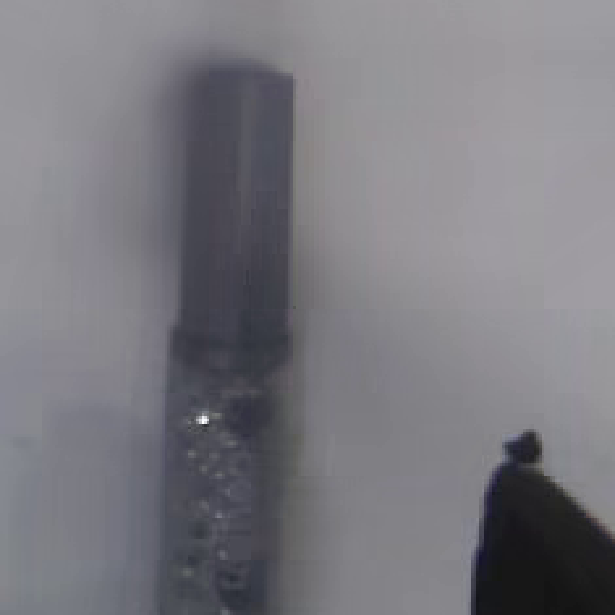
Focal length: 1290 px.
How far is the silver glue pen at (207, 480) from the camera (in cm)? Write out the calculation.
True span ~ 1.3 cm
Opposite edges: (163, 478), (281, 484)
Span in the image = sqrt((281 - 163)**2 + (484 - 478)**2) = 118 px
Depth = focal length * true span / span in the image = 1290 * 1.3 / 118 = 14.2 cm
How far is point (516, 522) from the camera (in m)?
0.11
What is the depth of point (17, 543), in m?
0.15
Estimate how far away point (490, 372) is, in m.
0.15
